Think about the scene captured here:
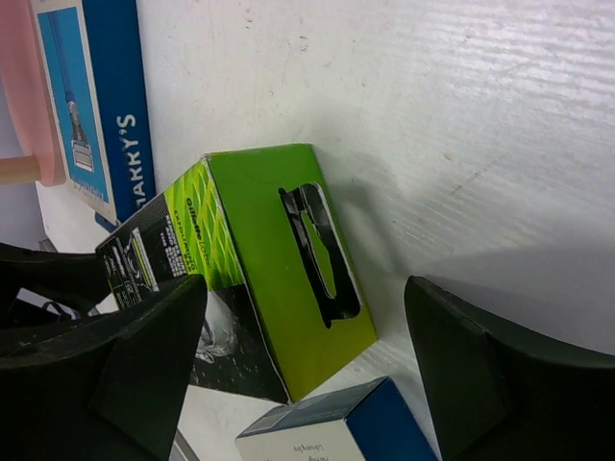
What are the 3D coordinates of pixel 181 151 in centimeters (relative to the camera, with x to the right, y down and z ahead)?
(-8.4, -5.3, 25.4)

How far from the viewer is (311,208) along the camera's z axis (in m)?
0.154

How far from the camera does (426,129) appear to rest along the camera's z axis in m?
0.130

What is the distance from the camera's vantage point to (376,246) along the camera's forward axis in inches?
6.23

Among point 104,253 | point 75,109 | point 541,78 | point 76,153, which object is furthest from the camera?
point 76,153

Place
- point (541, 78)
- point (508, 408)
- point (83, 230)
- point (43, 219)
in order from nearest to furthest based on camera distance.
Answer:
point (508, 408) < point (541, 78) < point (83, 230) < point (43, 219)

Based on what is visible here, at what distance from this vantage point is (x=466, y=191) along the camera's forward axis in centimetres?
12.6

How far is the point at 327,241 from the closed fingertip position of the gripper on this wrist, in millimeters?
19

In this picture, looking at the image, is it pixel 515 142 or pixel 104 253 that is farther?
pixel 104 253

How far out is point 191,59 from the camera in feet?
0.717

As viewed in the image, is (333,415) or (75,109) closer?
(333,415)

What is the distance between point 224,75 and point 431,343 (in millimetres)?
167

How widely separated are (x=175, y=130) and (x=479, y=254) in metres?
0.206

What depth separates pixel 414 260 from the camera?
0.482 feet

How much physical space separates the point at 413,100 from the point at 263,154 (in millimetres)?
59

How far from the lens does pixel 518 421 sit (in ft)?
0.221

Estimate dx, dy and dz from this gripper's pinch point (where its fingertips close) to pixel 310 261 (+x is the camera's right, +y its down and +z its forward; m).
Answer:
(0.005, -0.006, 0.003)

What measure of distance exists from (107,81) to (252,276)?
0.198 m

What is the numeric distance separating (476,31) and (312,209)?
3.22 inches

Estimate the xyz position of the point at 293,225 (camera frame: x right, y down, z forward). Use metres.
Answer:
(-0.005, -0.002, 0.151)

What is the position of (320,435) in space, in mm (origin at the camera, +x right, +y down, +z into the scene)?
(6, 89, 162)

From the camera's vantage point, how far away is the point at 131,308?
10.5 cm

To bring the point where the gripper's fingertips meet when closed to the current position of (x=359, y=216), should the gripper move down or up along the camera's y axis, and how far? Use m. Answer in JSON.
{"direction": "up", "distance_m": 0.024}

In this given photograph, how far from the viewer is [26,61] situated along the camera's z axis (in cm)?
36.8

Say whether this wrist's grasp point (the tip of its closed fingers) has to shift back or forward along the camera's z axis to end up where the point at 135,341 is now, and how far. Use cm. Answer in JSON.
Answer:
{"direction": "back", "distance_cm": 5.8}

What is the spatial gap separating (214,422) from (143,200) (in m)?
0.203

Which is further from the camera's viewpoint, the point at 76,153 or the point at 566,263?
the point at 76,153
